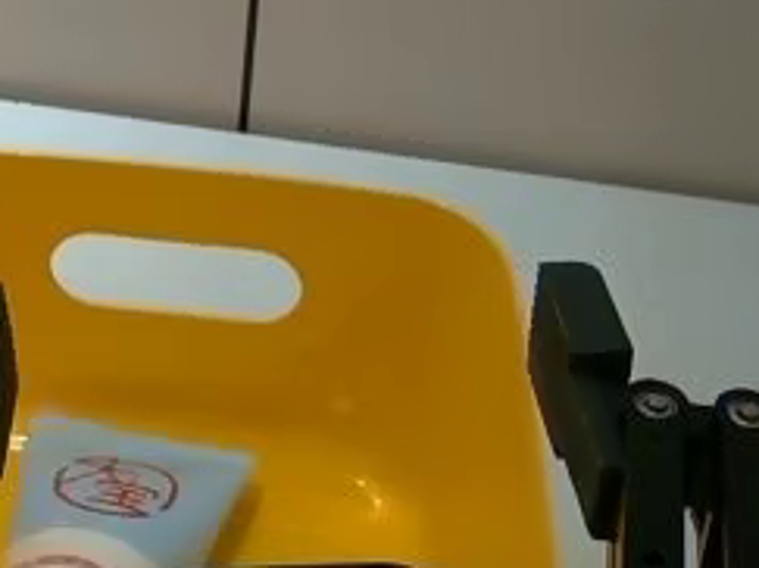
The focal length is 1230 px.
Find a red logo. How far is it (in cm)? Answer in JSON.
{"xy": [104, 485], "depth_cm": 39.9}
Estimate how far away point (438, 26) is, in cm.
52.8
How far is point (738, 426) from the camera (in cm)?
15.1
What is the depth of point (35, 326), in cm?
40.3
